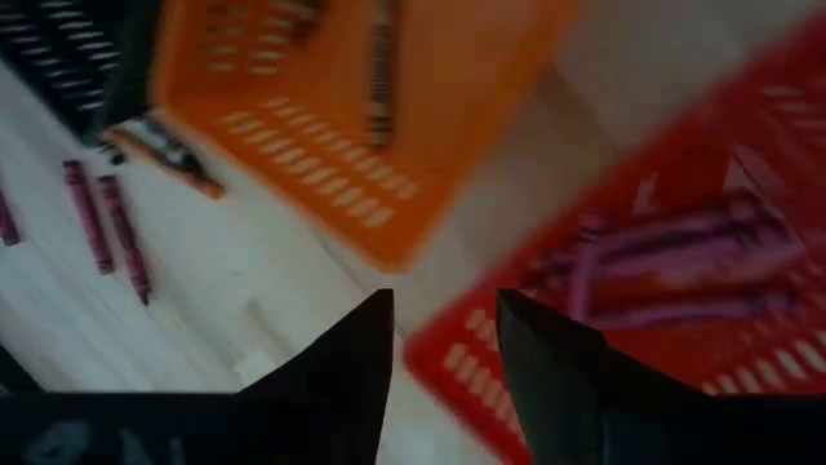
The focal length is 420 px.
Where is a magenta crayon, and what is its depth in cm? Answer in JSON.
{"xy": [72, 168], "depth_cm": 26.9}
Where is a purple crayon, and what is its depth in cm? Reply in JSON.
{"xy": [736, 308], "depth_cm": 16.1}
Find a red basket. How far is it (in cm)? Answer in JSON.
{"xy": [744, 142], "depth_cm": 14.3}
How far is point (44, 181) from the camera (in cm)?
29.0
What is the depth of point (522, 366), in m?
0.09
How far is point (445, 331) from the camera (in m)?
0.17
